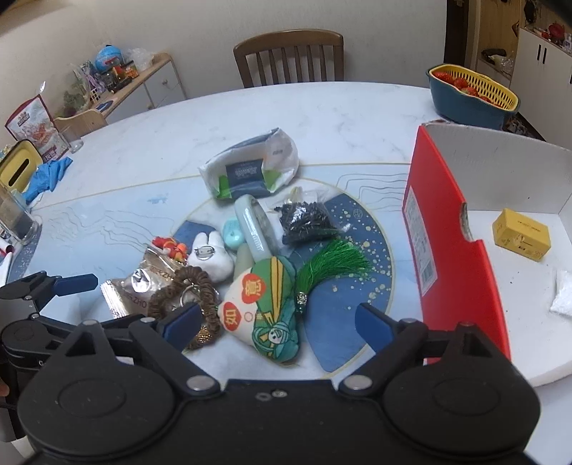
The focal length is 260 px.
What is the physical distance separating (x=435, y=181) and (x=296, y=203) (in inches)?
5.45

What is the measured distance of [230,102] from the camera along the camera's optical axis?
1.642 feet

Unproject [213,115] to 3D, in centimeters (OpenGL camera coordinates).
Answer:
(-13.2, 25.8, -47.9)

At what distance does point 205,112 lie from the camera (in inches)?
19.49

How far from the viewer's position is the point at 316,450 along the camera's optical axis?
3.7 cm

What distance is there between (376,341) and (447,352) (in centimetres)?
4.4

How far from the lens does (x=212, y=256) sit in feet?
0.810

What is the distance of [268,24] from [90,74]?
2.726ft

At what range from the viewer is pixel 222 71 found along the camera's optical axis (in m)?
1.053

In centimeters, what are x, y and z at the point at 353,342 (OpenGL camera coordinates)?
(6.1, -8.2, -20.6)

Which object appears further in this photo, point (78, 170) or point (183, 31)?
point (183, 31)

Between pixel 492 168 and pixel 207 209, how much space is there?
0.337m

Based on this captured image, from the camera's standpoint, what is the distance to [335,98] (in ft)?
1.474

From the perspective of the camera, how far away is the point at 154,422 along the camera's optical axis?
0.040 metres

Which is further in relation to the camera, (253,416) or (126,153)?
(126,153)

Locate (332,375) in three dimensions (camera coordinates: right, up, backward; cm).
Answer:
(4.2, -10.6, -19.3)

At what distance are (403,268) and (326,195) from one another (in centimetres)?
12.4

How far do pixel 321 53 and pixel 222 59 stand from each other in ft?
1.484

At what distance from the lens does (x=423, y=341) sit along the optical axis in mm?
76

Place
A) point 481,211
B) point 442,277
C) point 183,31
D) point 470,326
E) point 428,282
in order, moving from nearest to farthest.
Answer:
1. point 470,326
2. point 442,277
3. point 428,282
4. point 481,211
5. point 183,31

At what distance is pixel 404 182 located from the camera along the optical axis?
299mm

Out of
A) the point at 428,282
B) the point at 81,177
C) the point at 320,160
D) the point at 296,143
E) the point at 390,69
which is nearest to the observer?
the point at 428,282

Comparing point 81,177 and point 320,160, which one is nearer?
point 320,160
